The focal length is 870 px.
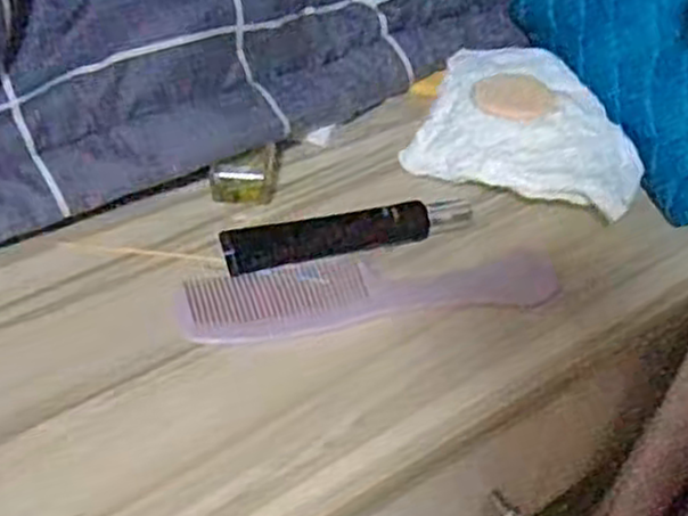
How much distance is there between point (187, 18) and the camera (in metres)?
0.54

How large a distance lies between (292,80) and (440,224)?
0.474ft

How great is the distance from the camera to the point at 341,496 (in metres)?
0.38

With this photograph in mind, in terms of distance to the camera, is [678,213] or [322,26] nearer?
[678,213]

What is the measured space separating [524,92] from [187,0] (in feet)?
0.72

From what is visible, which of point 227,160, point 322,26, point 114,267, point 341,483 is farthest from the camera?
point 322,26

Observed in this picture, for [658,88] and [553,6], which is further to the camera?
[553,6]

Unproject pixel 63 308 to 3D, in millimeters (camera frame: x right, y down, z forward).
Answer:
(-144, 26, 452)

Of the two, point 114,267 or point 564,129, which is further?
point 564,129

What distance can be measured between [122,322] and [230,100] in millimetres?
163

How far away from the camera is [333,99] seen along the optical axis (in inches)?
23.20

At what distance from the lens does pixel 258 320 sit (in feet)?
1.48

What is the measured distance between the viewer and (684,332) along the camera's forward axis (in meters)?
0.49

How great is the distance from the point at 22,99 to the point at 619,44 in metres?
0.36

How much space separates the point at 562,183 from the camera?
0.52m

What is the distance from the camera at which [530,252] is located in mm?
513

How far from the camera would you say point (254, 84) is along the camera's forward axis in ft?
1.76

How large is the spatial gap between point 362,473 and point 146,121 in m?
0.24

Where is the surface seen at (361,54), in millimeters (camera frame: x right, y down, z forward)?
(13, -141, 611)

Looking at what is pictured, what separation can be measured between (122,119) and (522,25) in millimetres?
309

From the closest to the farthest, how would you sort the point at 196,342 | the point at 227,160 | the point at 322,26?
the point at 196,342, the point at 227,160, the point at 322,26

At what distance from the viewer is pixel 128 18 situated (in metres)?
0.51

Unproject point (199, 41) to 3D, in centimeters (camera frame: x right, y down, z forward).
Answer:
(-8.4, -12.7, 52.1)
